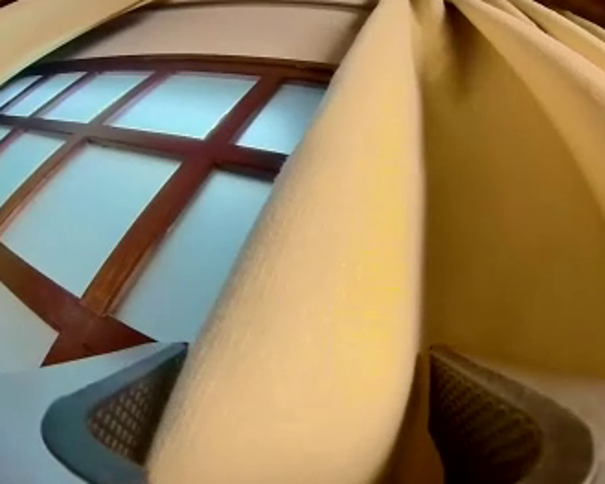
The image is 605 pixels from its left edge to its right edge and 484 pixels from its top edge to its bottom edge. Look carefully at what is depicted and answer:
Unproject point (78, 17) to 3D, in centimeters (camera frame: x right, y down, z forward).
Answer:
(-55.5, -52.5, 43.1)

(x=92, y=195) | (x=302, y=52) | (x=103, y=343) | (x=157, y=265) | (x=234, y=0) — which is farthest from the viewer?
(x=234, y=0)

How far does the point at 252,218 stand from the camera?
0.302 meters

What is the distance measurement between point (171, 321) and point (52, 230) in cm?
23.2

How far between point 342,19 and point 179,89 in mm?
552

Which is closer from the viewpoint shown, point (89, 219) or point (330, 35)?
point (89, 219)

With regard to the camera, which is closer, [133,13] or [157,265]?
[157,265]

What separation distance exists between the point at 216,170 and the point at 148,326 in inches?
8.06

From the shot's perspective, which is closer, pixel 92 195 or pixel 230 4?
pixel 92 195

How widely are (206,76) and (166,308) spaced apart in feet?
1.591

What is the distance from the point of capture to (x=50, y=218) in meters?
0.307

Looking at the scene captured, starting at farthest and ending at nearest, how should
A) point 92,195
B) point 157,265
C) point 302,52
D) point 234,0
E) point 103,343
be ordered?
point 234,0 → point 302,52 → point 92,195 → point 157,265 → point 103,343

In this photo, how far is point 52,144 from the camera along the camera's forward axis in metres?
0.404

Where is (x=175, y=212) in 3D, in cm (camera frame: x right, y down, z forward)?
(-14.7, -3.2, 30.5)

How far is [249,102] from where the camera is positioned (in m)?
0.431

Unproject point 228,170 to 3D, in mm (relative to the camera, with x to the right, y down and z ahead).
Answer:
(-95, -91, 343)

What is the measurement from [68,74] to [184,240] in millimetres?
812

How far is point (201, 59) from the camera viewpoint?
0.534 metres

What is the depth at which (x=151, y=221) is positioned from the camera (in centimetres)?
29.6

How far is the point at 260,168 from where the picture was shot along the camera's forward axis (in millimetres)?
342

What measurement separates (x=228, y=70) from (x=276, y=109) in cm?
19.5

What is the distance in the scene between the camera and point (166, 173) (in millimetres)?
345

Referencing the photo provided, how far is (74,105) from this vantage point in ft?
1.579
